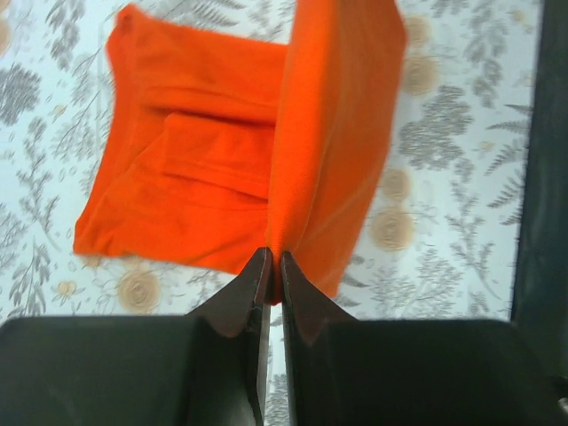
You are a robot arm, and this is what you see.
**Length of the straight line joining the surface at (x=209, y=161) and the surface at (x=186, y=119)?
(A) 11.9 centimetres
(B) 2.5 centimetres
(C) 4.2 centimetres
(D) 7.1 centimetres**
C

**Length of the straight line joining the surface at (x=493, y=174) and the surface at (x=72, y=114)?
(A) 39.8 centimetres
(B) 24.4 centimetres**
A

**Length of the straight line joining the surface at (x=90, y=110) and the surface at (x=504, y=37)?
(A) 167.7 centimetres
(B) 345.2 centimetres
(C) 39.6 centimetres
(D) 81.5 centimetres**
C

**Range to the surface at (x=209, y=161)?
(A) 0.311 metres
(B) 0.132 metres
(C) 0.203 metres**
A

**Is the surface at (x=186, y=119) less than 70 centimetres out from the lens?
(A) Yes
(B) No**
A

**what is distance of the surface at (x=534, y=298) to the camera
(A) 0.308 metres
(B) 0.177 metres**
A

